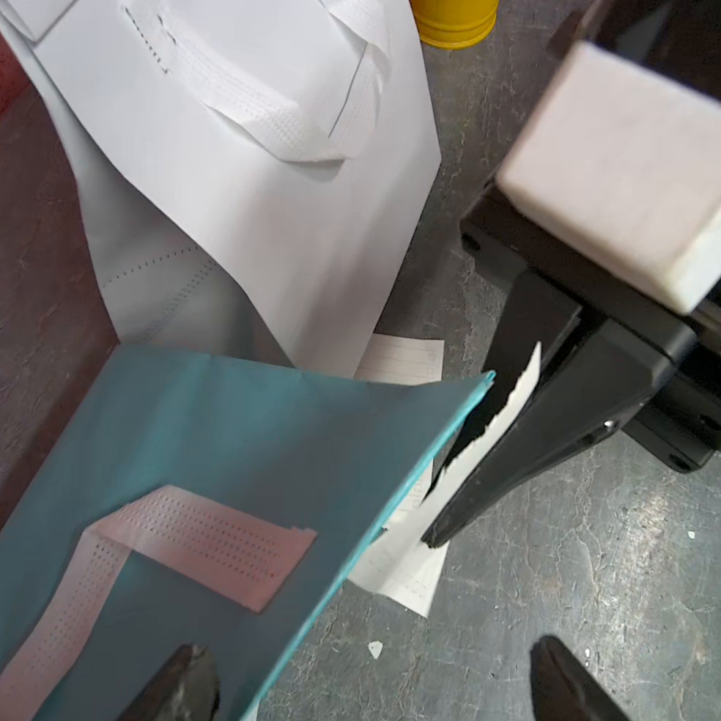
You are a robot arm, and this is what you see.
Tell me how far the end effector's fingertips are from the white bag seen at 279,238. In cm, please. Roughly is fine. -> approximately 19 centimeters
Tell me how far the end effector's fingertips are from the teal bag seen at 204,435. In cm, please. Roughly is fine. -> approximately 12 centimeters
